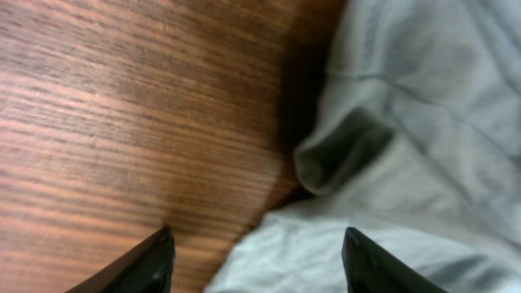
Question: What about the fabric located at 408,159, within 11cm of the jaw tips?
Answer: yes

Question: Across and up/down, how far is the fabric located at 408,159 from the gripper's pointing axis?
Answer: right 5.0cm, up 3.0cm

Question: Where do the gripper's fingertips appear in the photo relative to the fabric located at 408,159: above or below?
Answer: below

